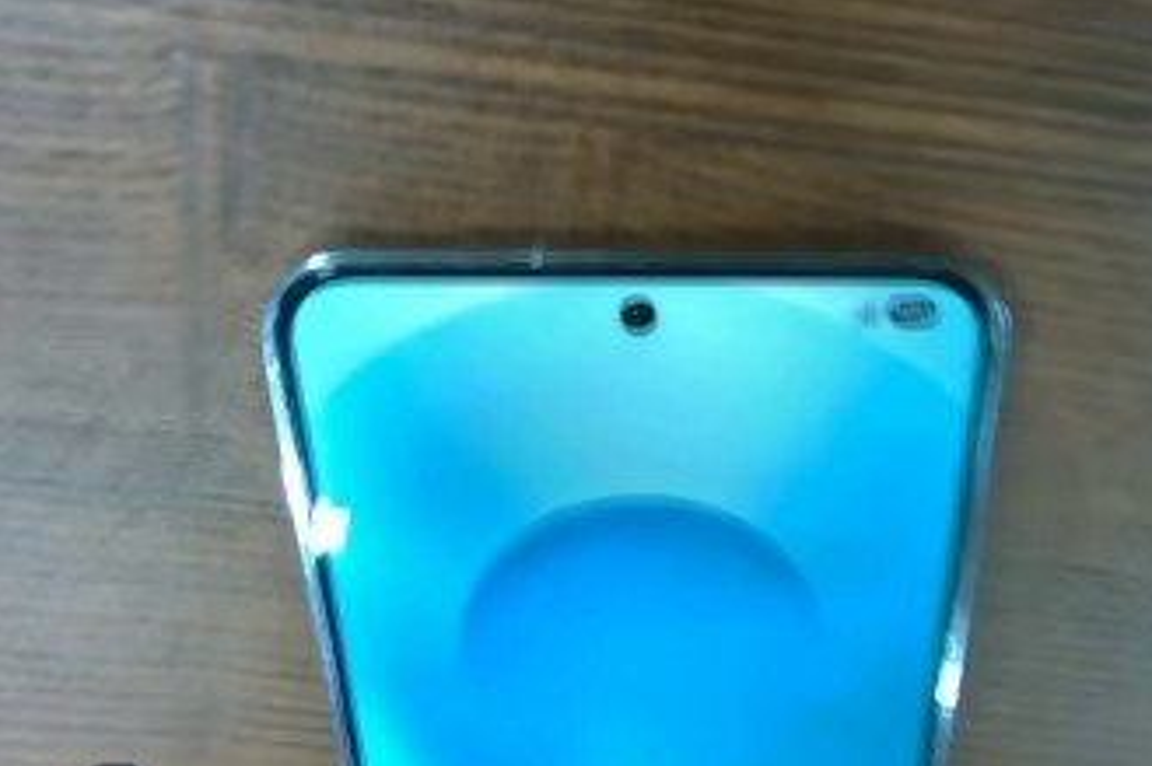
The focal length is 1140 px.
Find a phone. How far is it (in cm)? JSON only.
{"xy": [639, 456], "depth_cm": 12.0}
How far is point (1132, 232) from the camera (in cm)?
11.9
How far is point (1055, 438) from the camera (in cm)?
13.0
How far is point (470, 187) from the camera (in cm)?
11.2
